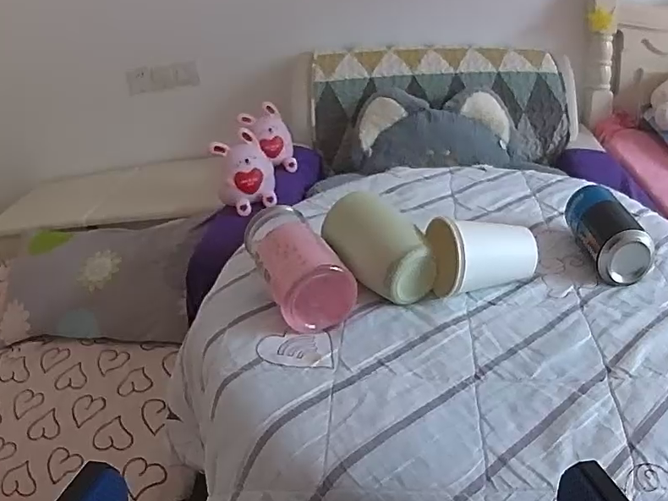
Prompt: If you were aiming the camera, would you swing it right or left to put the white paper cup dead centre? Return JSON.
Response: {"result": "right"}

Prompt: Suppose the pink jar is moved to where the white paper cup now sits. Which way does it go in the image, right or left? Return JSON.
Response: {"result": "right"}

